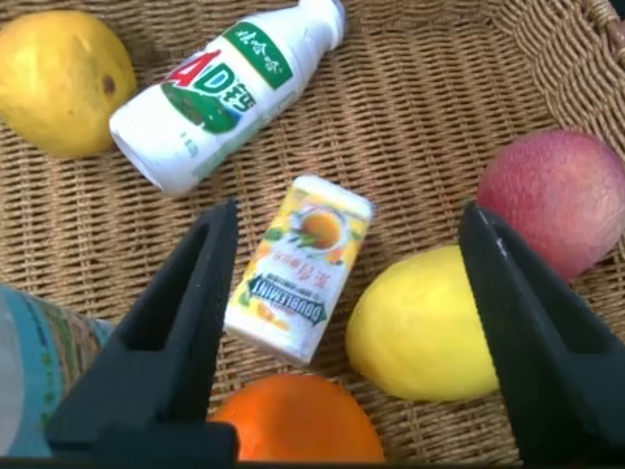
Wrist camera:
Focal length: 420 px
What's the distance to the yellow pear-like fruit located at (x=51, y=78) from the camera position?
~19.4 cm
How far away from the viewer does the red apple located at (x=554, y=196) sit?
~18.2 cm
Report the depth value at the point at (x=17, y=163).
~24.0 cm
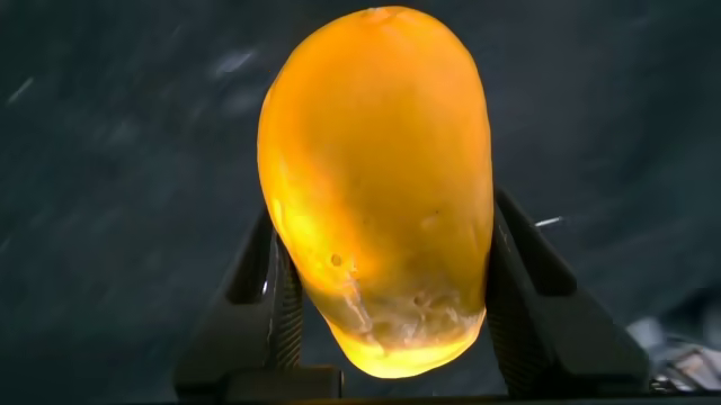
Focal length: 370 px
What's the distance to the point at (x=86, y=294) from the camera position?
~17.1 cm
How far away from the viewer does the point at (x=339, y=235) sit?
~7.4 cm
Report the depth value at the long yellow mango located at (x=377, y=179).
~6.8 cm
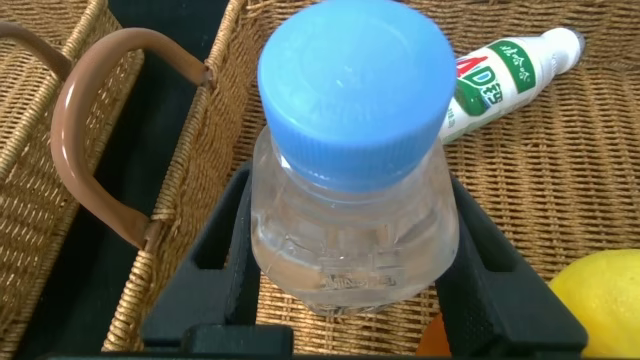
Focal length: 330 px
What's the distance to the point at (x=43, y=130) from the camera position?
~21.8 cm
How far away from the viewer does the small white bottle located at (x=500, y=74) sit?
~21.2 cm
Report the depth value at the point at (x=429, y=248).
~9.5 cm
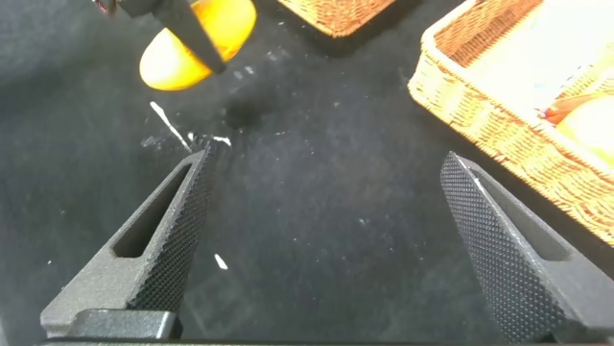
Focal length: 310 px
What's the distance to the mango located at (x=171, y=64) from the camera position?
~27.2 cm
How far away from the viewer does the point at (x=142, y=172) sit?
~33.9 cm
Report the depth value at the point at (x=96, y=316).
~6.3 cm
